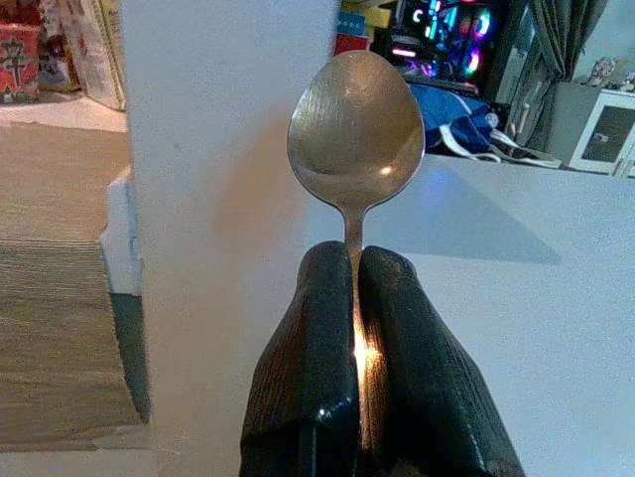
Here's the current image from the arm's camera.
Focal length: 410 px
[request] Work out how far the point at [515, 307] is from the camera's viewpoint.
[reply] ~35.6 cm
[request] Farther one, the point at [368, 178] or the point at [537, 258]?
[reply] The point at [537, 258]
[request] How far away from the viewer does the point at [381, 175] sit?
[reply] ~12.6 cm
[request] How far off is the point at [285, 323] from whoever took this picture?
[reply] ~7.1 cm
[request] Estimate how far the point at [236, 112] lies from the spoon seen at [356, 123] in the physical scene.
[reply] ~7.0 cm
